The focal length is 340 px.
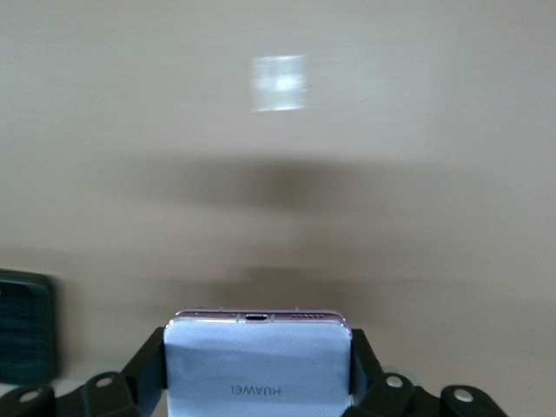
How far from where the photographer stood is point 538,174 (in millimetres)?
196

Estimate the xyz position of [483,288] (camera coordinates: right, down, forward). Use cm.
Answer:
(13.1, 4.9, 21.5)

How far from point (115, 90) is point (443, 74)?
190 millimetres

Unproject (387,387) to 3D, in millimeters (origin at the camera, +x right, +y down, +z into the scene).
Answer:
(33, 55, 104)

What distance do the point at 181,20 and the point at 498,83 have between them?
18.1cm

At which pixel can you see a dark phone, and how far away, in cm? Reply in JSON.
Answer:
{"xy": [26, 334], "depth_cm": 23.7}

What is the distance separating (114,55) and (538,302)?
0.304 m

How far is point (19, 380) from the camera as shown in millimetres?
246

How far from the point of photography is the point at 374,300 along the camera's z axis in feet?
0.729

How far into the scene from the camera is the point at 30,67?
0.659 ft

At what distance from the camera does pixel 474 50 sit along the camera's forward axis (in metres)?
0.182

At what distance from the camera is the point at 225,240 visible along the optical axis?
219 millimetres

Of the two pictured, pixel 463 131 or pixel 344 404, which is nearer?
pixel 344 404

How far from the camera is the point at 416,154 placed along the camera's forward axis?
0.648 feet

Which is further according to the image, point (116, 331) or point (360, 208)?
point (116, 331)

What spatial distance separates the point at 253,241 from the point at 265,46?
117 mm

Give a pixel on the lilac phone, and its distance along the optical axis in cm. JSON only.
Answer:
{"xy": [258, 369], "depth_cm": 13.2}

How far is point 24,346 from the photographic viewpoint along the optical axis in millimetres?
240
